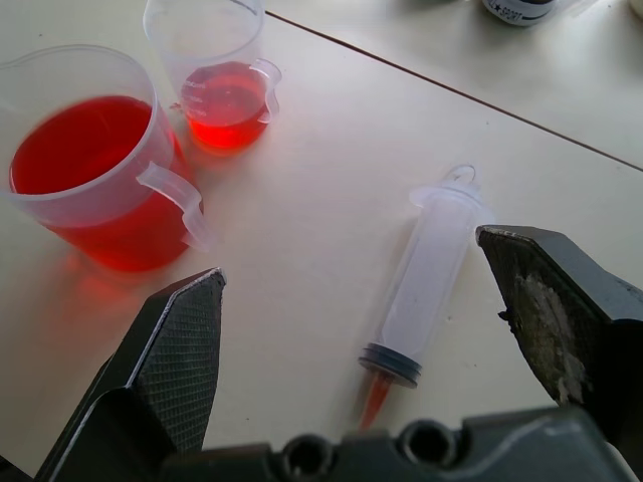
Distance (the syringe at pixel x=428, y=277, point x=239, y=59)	6.7 inches
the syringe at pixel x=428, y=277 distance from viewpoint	9.2 inches
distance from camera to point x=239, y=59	9.2 inches
